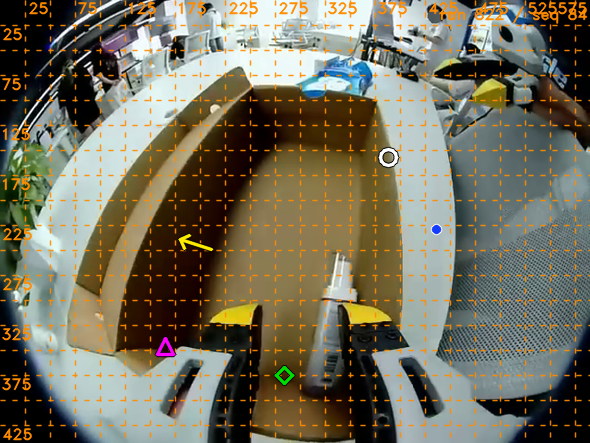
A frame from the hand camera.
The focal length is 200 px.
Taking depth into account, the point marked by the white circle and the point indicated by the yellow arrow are 180mm apart.
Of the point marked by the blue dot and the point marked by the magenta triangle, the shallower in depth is the point marked by the magenta triangle.
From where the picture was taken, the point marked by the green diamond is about 130mm away.
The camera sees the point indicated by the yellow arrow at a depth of 137mm.
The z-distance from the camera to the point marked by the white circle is 137mm.
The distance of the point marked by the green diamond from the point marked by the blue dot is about 237mm.
